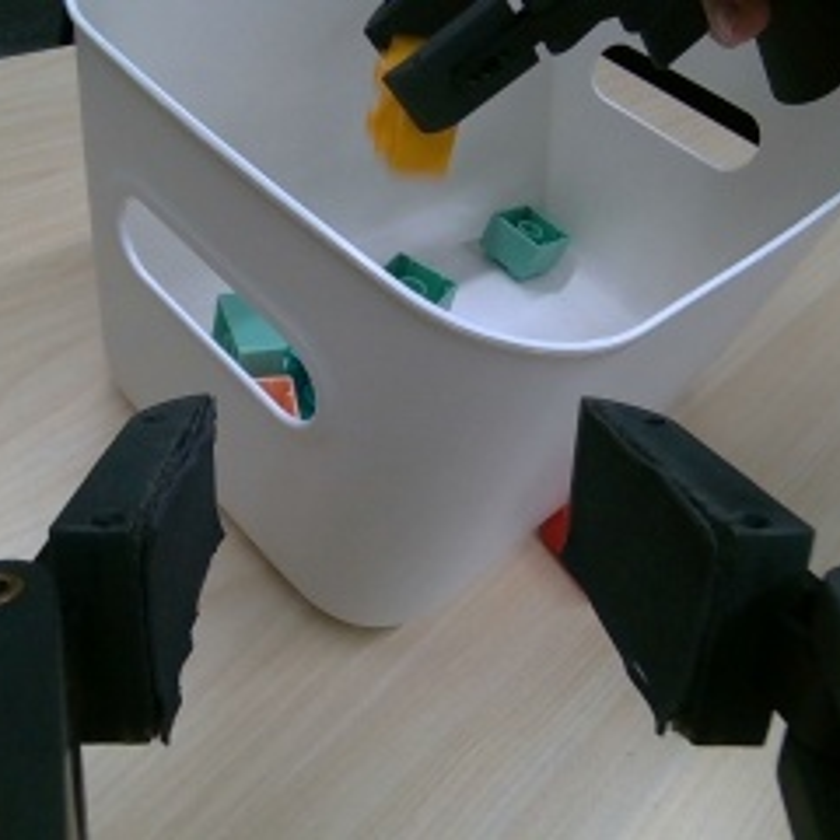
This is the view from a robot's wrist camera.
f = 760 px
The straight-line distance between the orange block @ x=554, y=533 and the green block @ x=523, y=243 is 154 mm.
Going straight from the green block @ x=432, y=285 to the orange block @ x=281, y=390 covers 100 mm.
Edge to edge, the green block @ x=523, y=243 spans 37 mm.
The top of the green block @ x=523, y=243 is 31 mm above the work surface.
